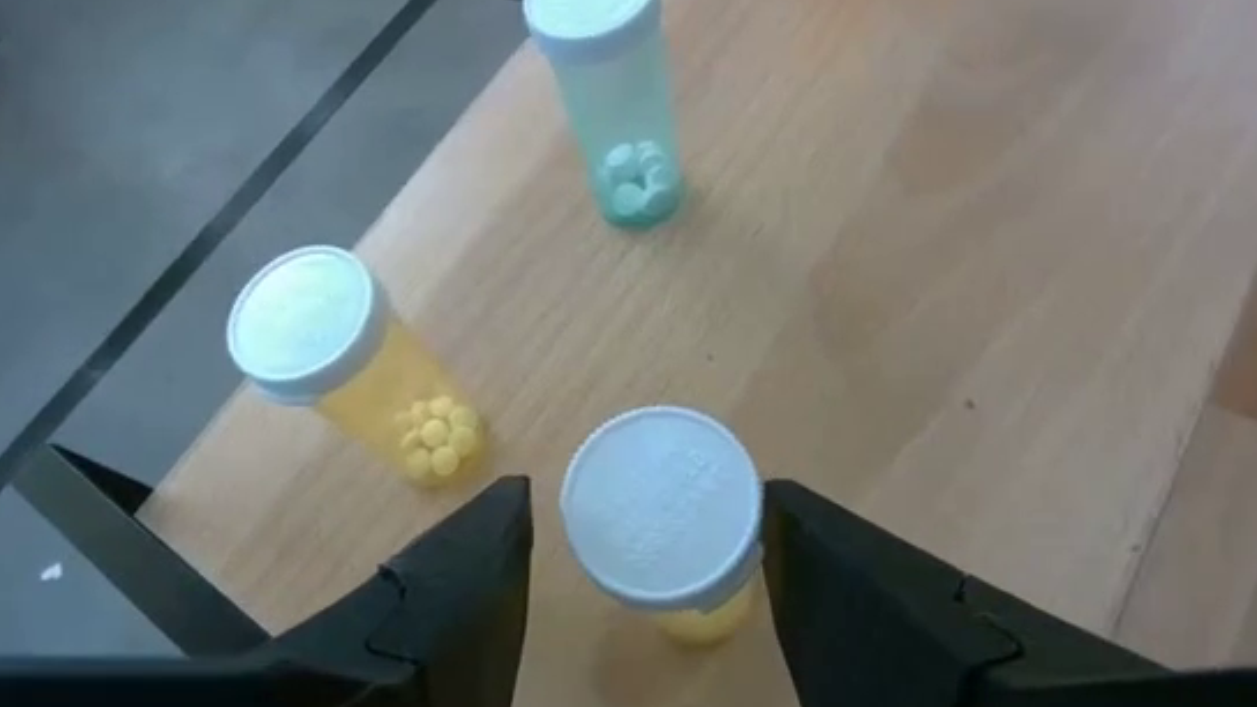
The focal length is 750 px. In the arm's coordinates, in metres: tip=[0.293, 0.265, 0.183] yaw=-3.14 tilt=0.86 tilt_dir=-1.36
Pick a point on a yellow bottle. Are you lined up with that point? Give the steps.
Yellow bottle: at (659, 521)
Going straight down, the gripper lands at: (660, 515)
Offset right in the image ≈ 0.002 m
Offset up in the image ≈ -0.005 m
Image right, in the arm's axes = (cos(yaw), sin(yaw)) = (cos(-3.14), sin(-3.14)) = (-1.000, -0.002)
Image up, in the arm's axes = (-sin(yaw), cos(yaw)) = (0.002, -1.000)
Move = offset right × image right + offset up × image up = 0.002 × (-1.000, -0.002) + (-0.005) × (0.002, -1.000) = (-0.002, 0.005) m
Goal = tip + move = (0.293, 0.265) + (-0.002, 0.005) = (0.291, 0.270) m
Distance to move = √((-0.002)² + 0.005²) = 0.005 m
Lined up (within 0.02 m)? 0.005 < 0.02, so yes
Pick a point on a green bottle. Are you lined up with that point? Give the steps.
Green bottle: at (608, 91)
Going straight down, the gripper lands at: (660, 515)
Offset right in the image ≈ -0.007 m
Offset up in the image ≈ 0.092 m
Image right, in the arm's axes = (cos(yaw), sin(yaw)) = (cos(-3.14), sin(-3.14)) = (-1.000, -0.002)
Image up, in the arm's axes = (-sin(yaw), cos(yaw)) = (0.002, -1.000)
Move = offset right × image right + offset up × image up = -0.007 × (-1.000, -0.002) + 0.092 × (0.002, -1.000) = (0.007, -0.092) m
Goal = tip + move = (0.293, 0.265) + (0.007, -0.092) = (0.300, 0.173) m
Distance to move = √(0.007² + (-0.092)²) = 0.092 m
Lined up (within 0.02 m)? 0.092 ≥ 0.02, so no
